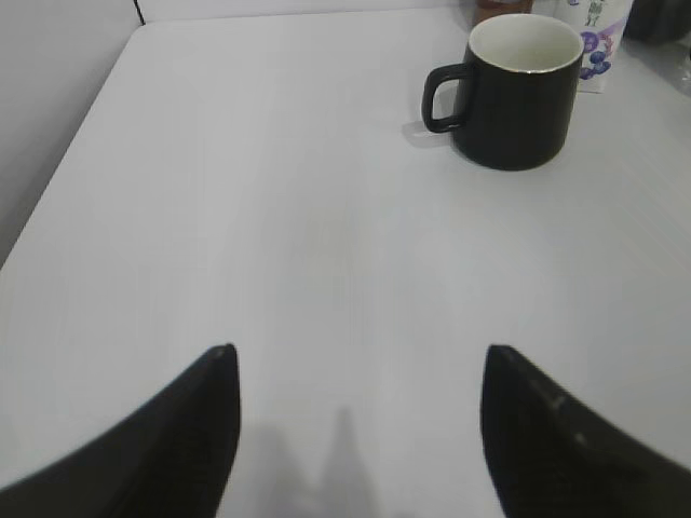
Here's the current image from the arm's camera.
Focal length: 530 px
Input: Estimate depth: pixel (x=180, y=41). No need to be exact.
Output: 58 cm
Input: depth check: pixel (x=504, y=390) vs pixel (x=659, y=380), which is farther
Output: Pixel (x=659, y=380)
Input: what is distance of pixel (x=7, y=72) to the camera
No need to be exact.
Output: 42 cm
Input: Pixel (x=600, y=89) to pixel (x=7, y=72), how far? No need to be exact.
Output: 50 cm
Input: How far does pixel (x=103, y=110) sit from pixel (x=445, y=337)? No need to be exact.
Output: 38 cm
